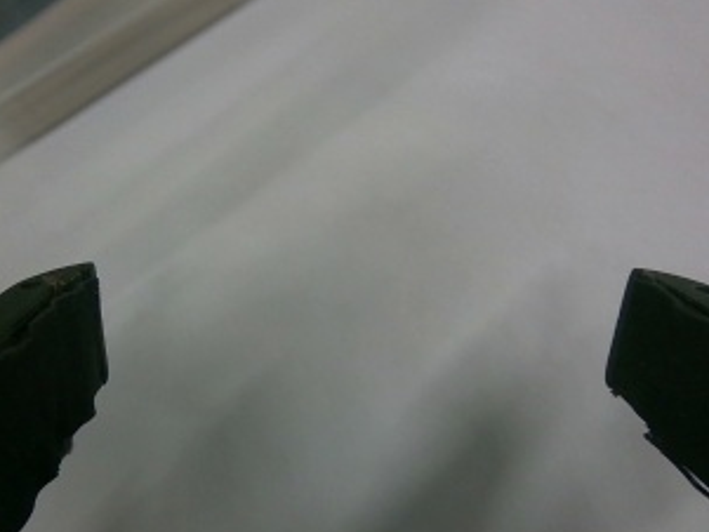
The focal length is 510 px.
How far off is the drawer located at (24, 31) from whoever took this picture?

17.1cm, roughly.

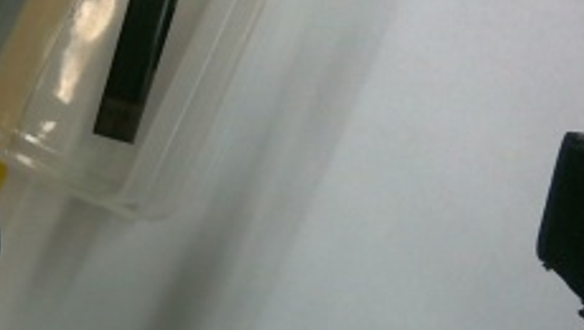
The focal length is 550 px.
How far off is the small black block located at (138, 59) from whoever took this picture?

20.3cm, roughly.

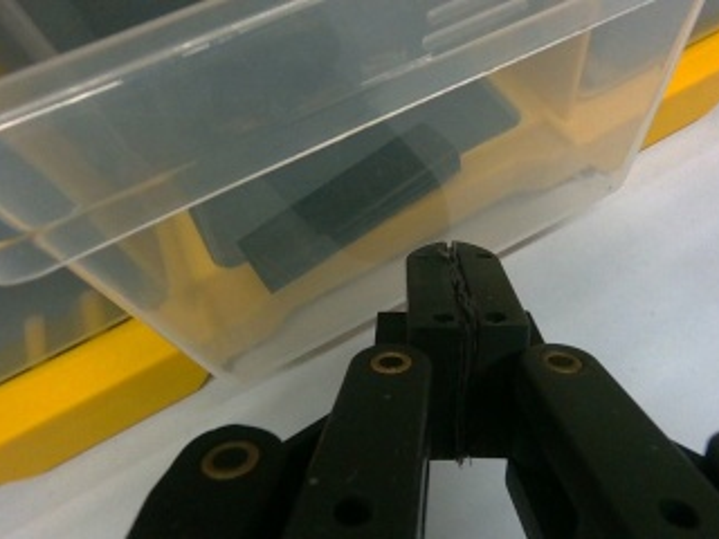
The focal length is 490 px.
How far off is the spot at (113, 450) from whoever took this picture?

14.1cm, roughly.

